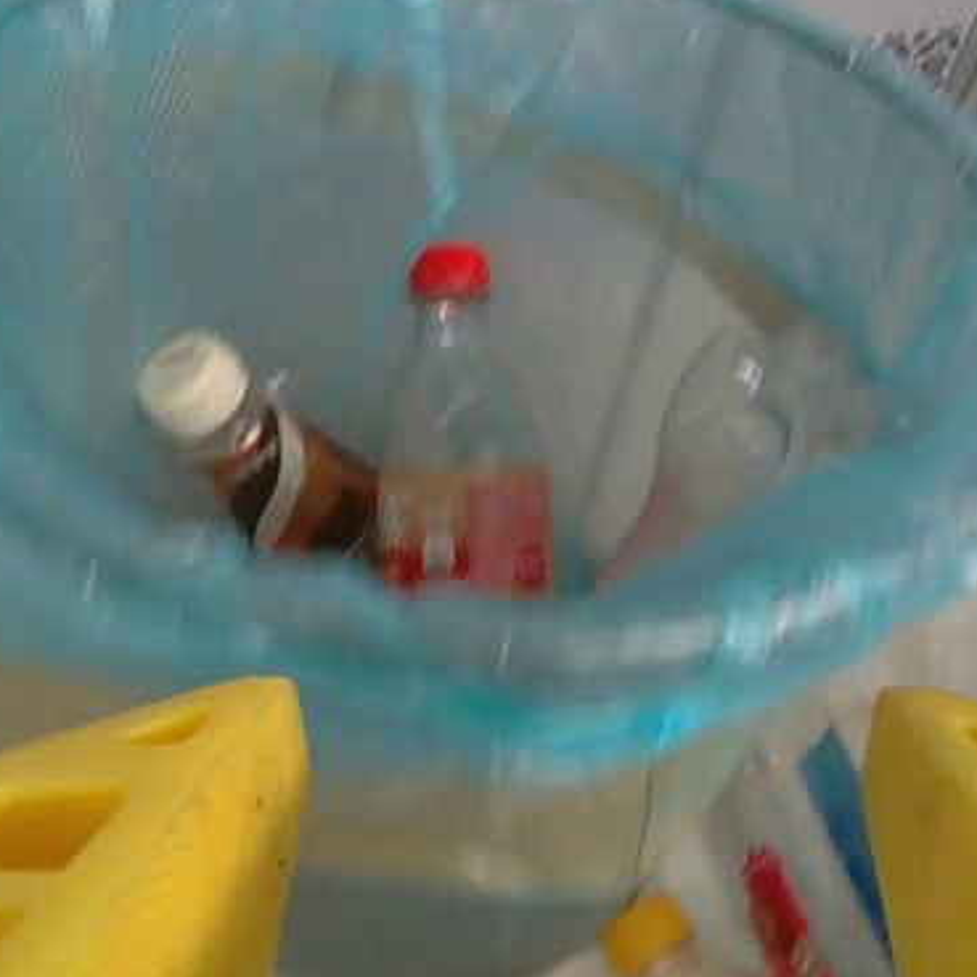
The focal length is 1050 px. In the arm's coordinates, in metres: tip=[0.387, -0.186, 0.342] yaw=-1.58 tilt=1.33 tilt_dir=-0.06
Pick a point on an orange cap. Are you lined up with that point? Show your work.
Orange cap: pixel (652, 928)
Going straight down, the gripper lands at: (518, 914)
Gap right in the picture ≈ 0.077 m
Gap up in the picture ≈ 0.091 m
Picture right, in the arm's axes = (cos(yaw), sin(yaw)) = (cos(-1.58), sin(-1.58)) = (-0.009, -1.000)
Picture up, in the arm's axes = (-sin(yaw), cos(yaw)) = (1.000, -0.009)
Move = gap right × picture right + gap up × picture up = 0.077 × (-0.009, -1.000) + 0.091 × (1.000, -0.009) = (0.090, -0.078) m
Goal = tip + move = (0.387, -0.186) + (0.090, -0.078) = (0.477, -0.264) m
Distance to move = √(0.090² + (-0.078)²) = 0.119 m
Lined up (within 0.02 m)? 0.119 ≥ 0.02, so no
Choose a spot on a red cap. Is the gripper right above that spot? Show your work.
Red cap: pixel (451, 268)
Going straight down, the gripper lands at: (518, 914)
Gap right in the picture ≈ -0.022 m
Gap up in the picture ≈ 0.266 m
Picture right, in the arm's axes = (cos(yaw), sin(yaw)) = (cos(-1.58), sin(-1.58)) = (-0.009, -1.000)
Picture up, in the arm's axes = (-sin(yaw), cos(yaw)) = (1.000, -0.009)
Move = gap right × picture right + gap up × picture up = -0.022 × (-0.009, -1.000) + 0.266 × (1.000, -0.009) = (0.266, 0.020) m
Goal = tip + move = (0.387, -0.186) + (0.266, 0.020) = (0.653, -0.166) m
Distance to move = √(0.266² + 0.020²) = 0.267 m
Lined up (within 0.02 m)? 0.267 ≥ 0.02, so no
